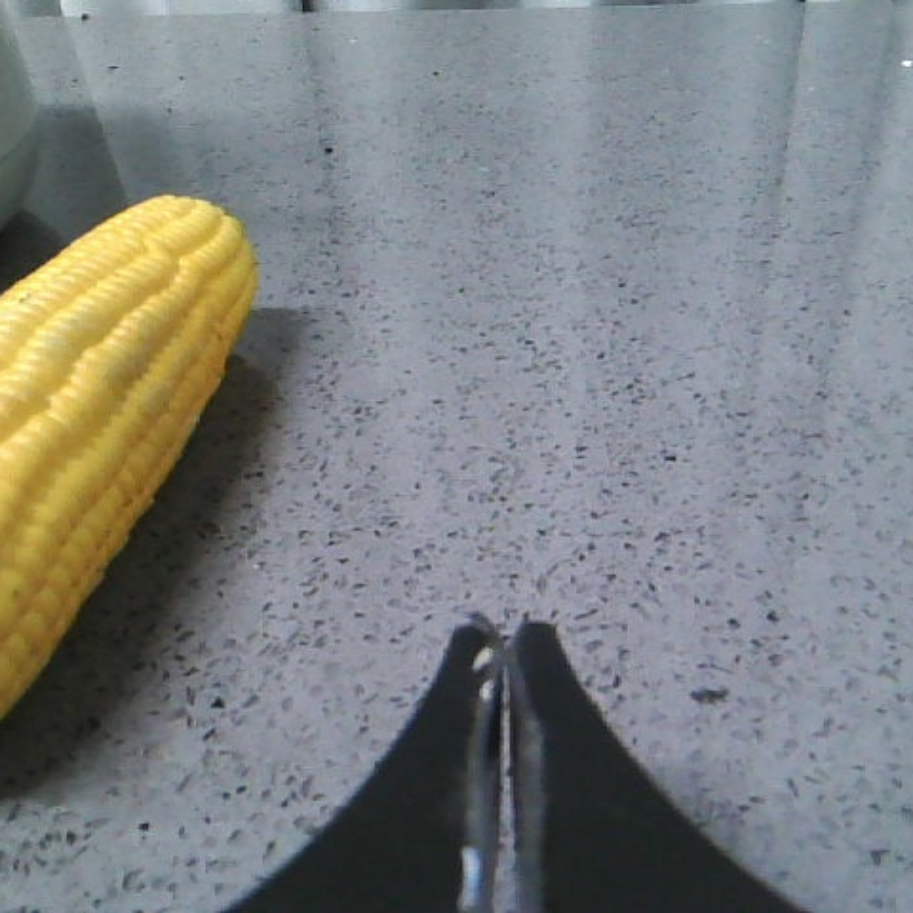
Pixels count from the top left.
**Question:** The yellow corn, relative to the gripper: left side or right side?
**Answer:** Left

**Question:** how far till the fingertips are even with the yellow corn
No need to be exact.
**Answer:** Approximately 0.05 meters

